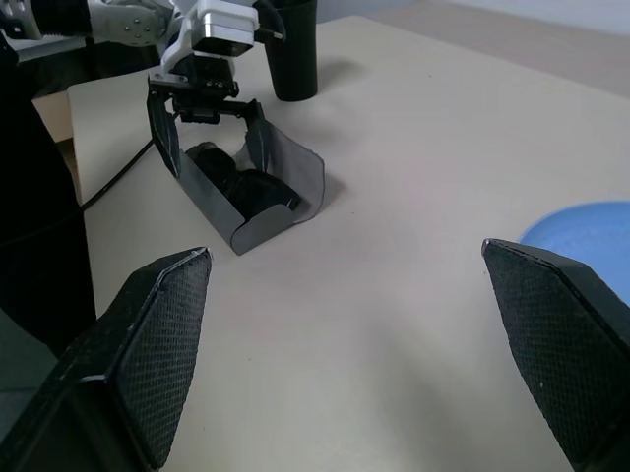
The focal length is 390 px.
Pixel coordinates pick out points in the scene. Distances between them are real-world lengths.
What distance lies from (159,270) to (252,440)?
0.165 metres

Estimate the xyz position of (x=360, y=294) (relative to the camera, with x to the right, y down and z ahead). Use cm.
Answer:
(3.5, 4.1, 26.8)

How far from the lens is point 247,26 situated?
0.306 meters

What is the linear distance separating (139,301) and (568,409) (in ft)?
0.258

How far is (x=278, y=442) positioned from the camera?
20.3cm

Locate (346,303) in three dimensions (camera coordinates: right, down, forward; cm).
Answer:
(2.5, 4.6, 26.5)

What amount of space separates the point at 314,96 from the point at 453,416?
1.449ft

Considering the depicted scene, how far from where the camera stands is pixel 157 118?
0.328 metres

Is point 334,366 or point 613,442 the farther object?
point 334,366

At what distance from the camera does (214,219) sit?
1.064 feet

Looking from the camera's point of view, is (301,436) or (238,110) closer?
(301,436)

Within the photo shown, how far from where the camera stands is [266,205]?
317 mm

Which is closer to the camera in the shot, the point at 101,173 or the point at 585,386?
the point at 585,386

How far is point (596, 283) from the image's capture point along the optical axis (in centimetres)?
7.0

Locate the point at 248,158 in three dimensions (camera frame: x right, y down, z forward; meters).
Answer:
(-0.064, -0.080, 0.401)

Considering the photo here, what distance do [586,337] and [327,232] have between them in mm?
260

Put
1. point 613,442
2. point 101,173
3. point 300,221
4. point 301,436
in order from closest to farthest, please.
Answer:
point 613,442
point 301,436
point 300,221
point 101,173

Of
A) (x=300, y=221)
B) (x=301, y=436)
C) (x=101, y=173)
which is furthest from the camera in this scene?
(x=101, y=173)

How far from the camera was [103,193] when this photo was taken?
408 millimetres

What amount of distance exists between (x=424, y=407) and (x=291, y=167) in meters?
0.231

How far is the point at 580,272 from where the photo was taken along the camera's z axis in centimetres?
7.2

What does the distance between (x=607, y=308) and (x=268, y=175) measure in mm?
305

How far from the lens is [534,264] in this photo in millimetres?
79
